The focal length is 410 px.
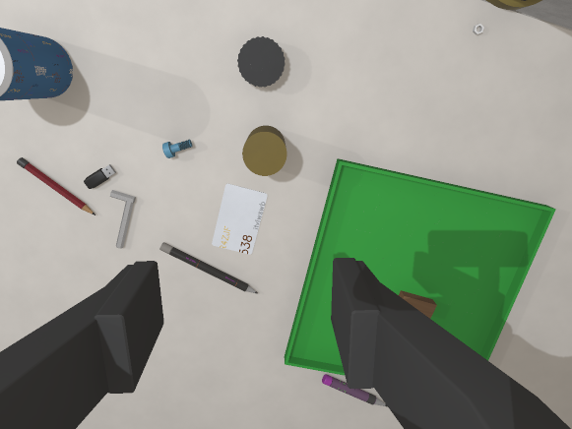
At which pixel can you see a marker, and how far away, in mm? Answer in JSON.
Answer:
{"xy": [206, 268], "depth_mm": 533}

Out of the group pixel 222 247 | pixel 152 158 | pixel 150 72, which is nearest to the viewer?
pixel 150 72

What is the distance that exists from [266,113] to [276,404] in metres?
0.42

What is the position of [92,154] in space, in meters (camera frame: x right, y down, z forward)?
(-0.236, -0.073, 0.495)

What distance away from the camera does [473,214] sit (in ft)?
1.74

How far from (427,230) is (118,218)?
1.304 feet

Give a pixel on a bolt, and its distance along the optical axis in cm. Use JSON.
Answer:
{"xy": [175, 148], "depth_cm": 48.2}

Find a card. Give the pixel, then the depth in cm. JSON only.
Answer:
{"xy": [239, 218], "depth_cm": 52.5}

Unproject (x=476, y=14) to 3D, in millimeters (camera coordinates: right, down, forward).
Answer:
(212, -222, 461)

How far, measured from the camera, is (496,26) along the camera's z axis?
46.6cm

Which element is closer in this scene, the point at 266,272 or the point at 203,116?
the point at 203,116

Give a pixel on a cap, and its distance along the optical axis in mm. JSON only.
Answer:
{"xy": [261, 61], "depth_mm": 448}

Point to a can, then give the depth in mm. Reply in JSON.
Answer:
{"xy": [11, 65], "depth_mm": 353}

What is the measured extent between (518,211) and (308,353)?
33.7 centimetres

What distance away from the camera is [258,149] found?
432 millimetres

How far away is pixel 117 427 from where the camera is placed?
0.62 m

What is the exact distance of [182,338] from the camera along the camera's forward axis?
57.7 centimetres

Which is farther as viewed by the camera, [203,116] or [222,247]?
[222,247]

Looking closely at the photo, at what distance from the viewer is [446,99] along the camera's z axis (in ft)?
1.60

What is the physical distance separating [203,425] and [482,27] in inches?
25.69

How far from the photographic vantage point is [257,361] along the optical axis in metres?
0.59

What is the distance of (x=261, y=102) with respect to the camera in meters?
0.48

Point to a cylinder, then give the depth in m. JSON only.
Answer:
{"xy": [265, 151], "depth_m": 0.432}
